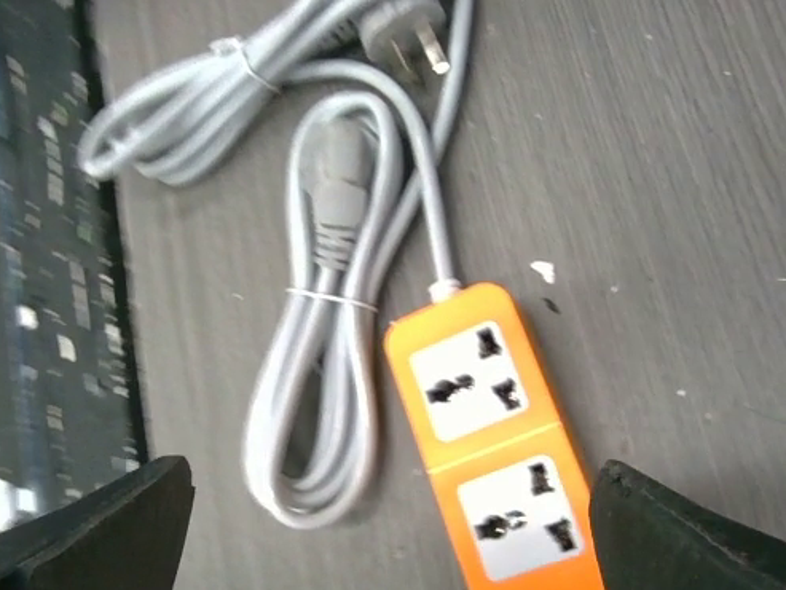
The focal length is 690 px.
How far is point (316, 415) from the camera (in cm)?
28.9
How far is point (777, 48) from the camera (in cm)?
24.4
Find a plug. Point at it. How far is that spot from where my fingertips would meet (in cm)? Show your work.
Where the fingertips would meet: pixel (384, 475), depth ≈ 14.9 cm
Plug: pixel (399, 47), depth ≈ 27.7 cm
Forward = object depth - fingertip depth = 27.7 - 14.9 = 12.8 cm
Right of the fingertips ≈ 0.3 cm
Down from the fingertips ≈ -15.7 cm
Total distance = sqrt(forward^2 + right^2 + down^2) = sqrt(12.8^2 + 0.3^2 + (-15.7)^2) = 20.3 cm
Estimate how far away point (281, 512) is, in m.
0.257
